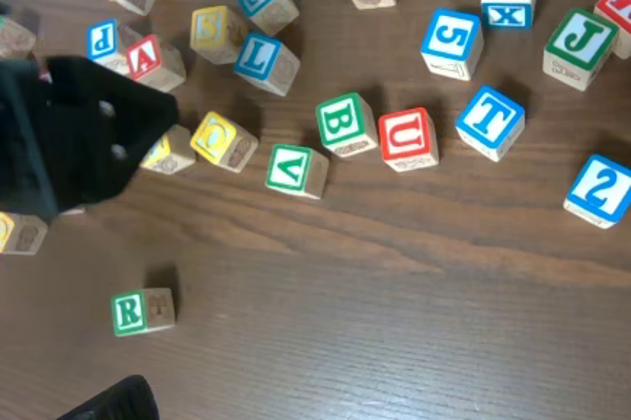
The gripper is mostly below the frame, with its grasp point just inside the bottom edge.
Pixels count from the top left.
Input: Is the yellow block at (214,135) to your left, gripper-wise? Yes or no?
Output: yes
